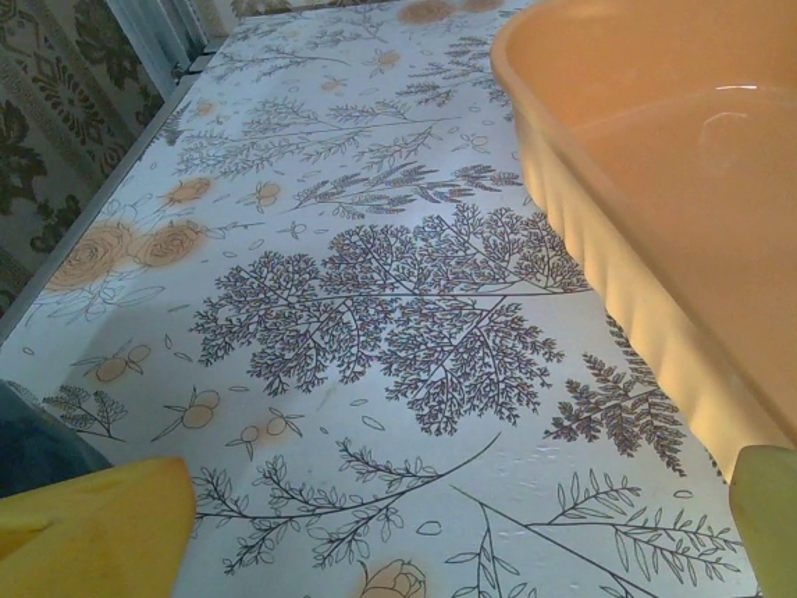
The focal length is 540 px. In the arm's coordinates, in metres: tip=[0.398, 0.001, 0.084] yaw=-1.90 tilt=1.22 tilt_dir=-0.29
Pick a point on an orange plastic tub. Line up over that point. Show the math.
Orange plastic tub: pixel (700, 96)
Spot straight below the gripper: (490, 587)
Gap right in the image ≈ 0.113 m
Gap up in the image ≈ 0.200 m
Image right, in the arm's axes = (cos(yaw), sin(yaw)) = (cos(-1.90), sin(-1.90)) = (-0.323, -0.946)
Image up, in the arm's axes = (-sin(yaw), cos(yaw)) = (0.946, -0.323)
Move = gap right * image right + gap up * image up = 0.113 * (-0.323, -0.946) + 0.200 * (0.946, -0.323) = (0.153, -0.171) m
New position = tip + move = (0.398, 0.001) + (0.153, -0.171) = (0.551, -0.170) m
Distance to move = sqrt(0.153^2 + (-0.171)^2) = 0.229 m
Lined up to begin with (within 0.02 m)? 0.229 >= 0.02, so no
